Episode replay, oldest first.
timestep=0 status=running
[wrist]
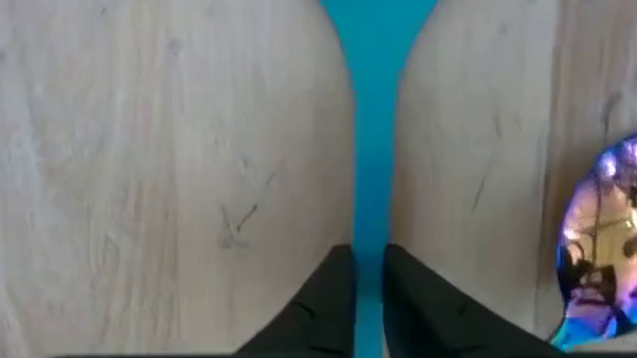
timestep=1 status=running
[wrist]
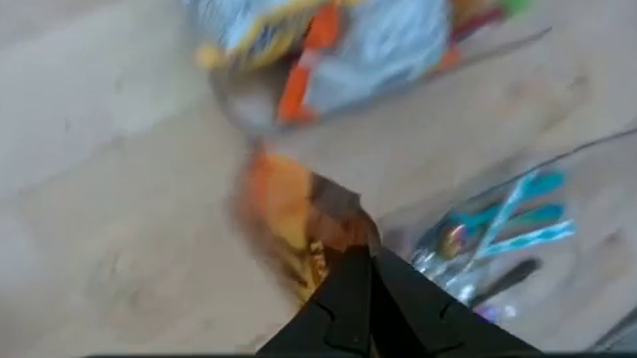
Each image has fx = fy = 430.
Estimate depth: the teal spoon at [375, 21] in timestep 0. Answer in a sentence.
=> The teal spoon at [375, 21] in timestep 0 has a depth from the camera of 85 mm.
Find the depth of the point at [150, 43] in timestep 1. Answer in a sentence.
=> The point at [150, 43] in timestep 1 lies at roughly 320 mm from the camera.
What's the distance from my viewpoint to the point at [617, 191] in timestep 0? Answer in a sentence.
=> The point at [617, 191] in timestep 0 sits 88 mm from the camera.
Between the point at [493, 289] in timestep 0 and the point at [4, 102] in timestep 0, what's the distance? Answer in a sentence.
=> The straight-line distance between the point at [493, 289] in timestep 0 and the point at [4, 102] in timestep 0 is 111 mm.
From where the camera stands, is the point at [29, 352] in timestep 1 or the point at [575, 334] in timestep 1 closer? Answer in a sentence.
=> Weighing the point at [29, 352] in timestep 1 against the point at [575, 334] in timestep 1 for camera distance, the nearer is the point at [29, 352] in timestep 1.
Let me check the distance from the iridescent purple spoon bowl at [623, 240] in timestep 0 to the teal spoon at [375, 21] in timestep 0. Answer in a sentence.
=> The estimated distance from the teal spoon at [375, 21] in timestep 0 to the iridescent purple spoon bowl at [623, 240] in timestep 0 is 68 mm.
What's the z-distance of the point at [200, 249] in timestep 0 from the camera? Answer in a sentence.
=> The point at [200, 249] in timestep 0 appears at a camera distance of 93 mm.
